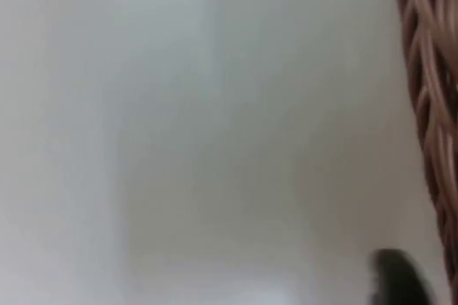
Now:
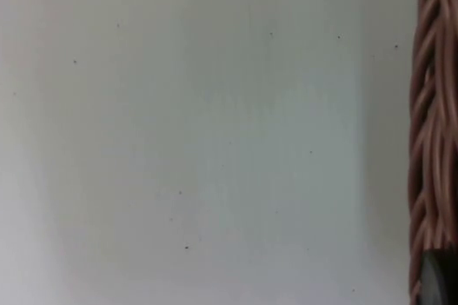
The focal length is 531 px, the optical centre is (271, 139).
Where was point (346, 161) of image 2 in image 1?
out of view
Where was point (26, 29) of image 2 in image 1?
out of view
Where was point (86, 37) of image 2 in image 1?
out of view
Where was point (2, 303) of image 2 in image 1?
out of view
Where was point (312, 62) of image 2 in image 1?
out of view
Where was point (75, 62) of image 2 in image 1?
out of view
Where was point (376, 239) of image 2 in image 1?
out of view
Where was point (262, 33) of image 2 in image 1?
out of view
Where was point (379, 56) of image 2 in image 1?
out of view
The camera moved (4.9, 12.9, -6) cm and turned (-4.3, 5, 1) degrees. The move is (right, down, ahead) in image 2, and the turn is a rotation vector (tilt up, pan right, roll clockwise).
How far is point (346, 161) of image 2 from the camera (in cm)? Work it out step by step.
Same point in image 1: out of view, so can't triangulate
Depth ≈ 26.3 cm
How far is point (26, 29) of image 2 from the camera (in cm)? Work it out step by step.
Same point in image 1: out of view, so can't triangulate
Depth ≈ 19.7 cm
